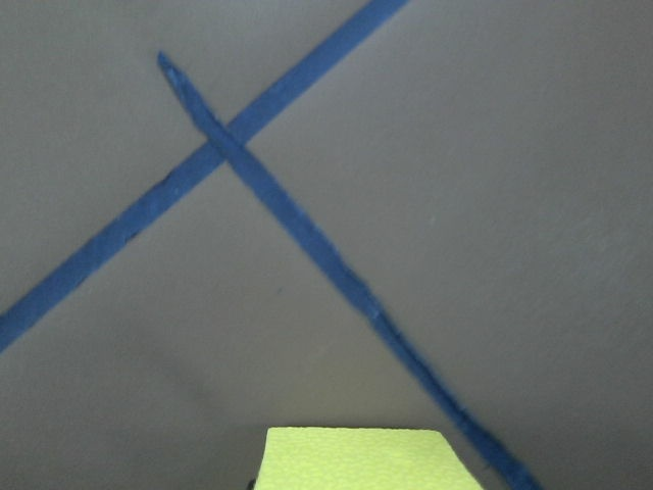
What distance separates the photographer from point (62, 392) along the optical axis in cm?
17.0

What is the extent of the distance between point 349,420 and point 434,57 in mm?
140

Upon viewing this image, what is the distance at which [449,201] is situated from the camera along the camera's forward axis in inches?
7.03

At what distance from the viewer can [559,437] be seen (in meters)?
0.178

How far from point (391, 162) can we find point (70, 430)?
15.2 centimetres

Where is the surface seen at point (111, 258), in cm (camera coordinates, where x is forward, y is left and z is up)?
(17.3, 7.9, -0.4)

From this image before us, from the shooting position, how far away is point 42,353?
0.170 meters

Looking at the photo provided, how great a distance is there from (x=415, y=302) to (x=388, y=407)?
40 mm

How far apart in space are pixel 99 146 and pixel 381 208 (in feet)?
0.351

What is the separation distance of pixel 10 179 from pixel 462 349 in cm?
17.8

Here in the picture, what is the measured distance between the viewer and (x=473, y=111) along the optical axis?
0.593ft

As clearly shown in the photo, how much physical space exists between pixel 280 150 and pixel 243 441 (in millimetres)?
108

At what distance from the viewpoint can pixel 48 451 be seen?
169 millimetres

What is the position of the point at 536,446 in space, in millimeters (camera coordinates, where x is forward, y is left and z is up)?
(178, -79, -75)

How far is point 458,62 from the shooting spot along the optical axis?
7.14 inches

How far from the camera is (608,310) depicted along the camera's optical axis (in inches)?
7.18

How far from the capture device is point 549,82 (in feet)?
0.607

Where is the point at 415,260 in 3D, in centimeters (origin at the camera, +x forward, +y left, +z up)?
(17.7, -3.3, -0.5)
